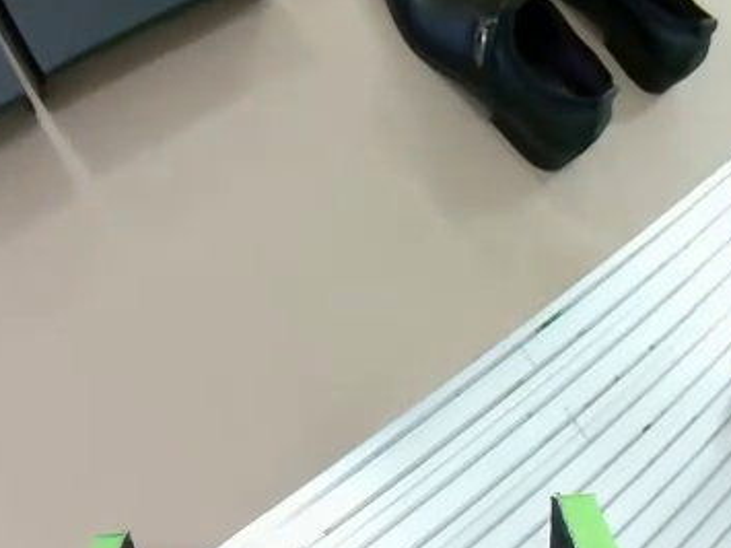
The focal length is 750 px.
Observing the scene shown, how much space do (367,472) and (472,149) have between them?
0.983 feet

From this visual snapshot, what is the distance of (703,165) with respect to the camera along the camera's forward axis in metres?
0.682

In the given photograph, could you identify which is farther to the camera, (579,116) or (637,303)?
(637,303)

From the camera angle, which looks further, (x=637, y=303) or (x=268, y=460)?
(x=637, y=303)

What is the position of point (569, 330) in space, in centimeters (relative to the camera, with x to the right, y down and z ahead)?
(20.9, 5.6, 74.5)

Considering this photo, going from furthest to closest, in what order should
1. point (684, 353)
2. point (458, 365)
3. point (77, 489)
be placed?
point (684, 353), point (458, 365), point (77, 489)

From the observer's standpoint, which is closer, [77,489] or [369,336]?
[77,489]

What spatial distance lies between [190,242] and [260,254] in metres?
0.053

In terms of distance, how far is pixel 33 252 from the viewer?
51.9 centimetres

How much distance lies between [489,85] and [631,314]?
0.319m

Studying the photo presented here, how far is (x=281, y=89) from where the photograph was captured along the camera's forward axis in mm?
606

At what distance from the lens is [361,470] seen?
2.157 feet

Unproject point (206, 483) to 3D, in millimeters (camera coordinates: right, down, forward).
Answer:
(-109, 143, 493)

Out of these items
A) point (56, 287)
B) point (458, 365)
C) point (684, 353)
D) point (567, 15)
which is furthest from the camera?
point (684, 353)

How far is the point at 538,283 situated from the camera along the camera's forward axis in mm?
599

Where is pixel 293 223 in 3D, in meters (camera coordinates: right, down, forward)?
(-0.055, -0.039, 0.570)

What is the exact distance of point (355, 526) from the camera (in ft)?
2.097

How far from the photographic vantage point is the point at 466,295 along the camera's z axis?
0.581 metres

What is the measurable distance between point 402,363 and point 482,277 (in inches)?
3.89

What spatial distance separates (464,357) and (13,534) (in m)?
0.354

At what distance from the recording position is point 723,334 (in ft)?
2.577

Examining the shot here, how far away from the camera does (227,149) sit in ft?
1.898

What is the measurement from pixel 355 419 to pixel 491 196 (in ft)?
0.719
